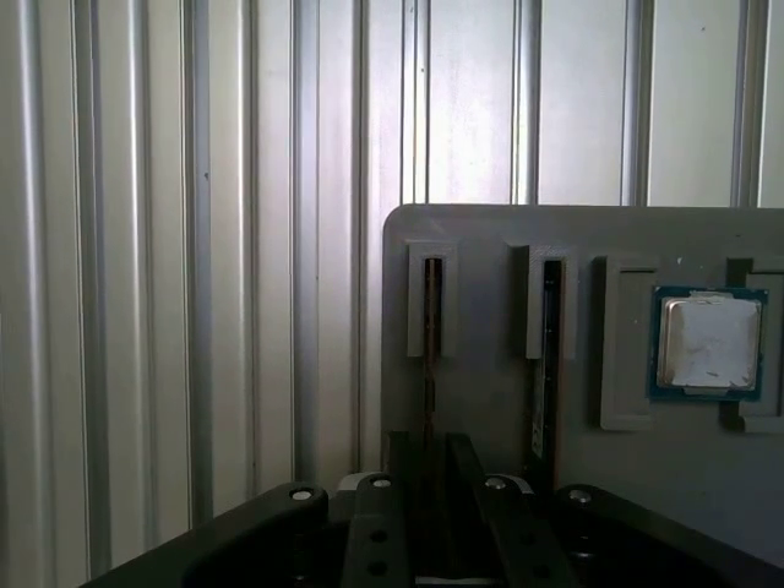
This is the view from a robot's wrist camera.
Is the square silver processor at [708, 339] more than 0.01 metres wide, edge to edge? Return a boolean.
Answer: True
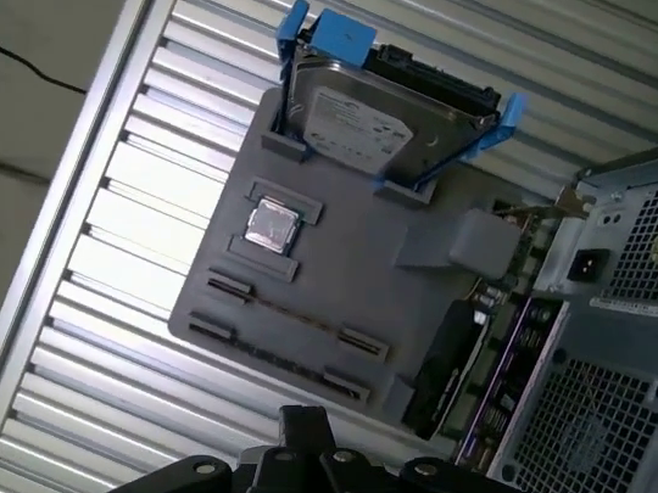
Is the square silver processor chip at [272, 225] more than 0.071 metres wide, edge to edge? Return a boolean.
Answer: False
